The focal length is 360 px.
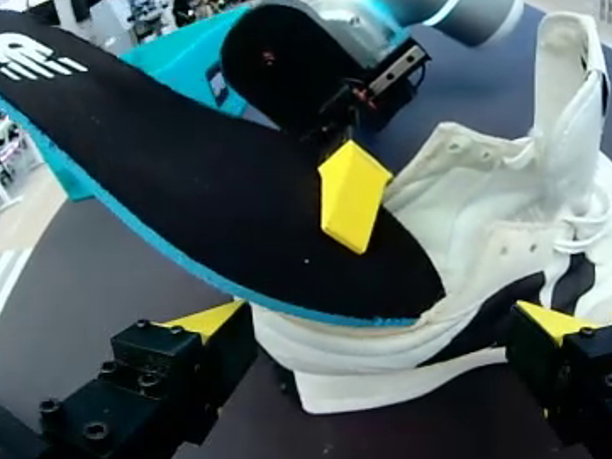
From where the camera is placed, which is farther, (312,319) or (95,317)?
(95,317)

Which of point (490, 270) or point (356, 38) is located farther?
point (356, 38)

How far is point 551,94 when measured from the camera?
4.80 inches

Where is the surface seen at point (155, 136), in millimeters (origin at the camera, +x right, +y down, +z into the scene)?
(-49, -27, 105)

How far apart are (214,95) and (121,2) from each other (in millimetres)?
7152

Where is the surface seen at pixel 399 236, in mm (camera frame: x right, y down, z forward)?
(42, 4, 160)

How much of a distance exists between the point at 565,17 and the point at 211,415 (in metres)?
0.183

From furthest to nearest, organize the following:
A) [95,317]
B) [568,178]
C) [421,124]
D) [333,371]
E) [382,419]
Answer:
[421,124]
[95,317]
[382,419]
[333,371]
[568,178]

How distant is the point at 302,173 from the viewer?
14.6cm

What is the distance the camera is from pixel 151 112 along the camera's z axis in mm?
109

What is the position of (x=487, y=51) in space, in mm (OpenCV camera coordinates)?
(287, -286, 474)

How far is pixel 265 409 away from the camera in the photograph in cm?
20.8

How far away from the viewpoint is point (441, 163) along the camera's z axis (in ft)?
0.538

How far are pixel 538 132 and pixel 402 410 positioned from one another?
0.544 feet

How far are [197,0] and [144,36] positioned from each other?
1.259 meters

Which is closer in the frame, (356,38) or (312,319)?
(312,319)

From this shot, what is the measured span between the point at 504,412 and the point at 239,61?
0.828 ft

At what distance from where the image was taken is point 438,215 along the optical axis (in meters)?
0.181

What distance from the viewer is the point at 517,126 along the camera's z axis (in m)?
0.321

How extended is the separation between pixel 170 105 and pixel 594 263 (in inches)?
7.70

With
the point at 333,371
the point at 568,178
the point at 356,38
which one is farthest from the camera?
the point at 356,38

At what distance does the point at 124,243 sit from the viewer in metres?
0.382

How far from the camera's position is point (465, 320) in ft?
0.442
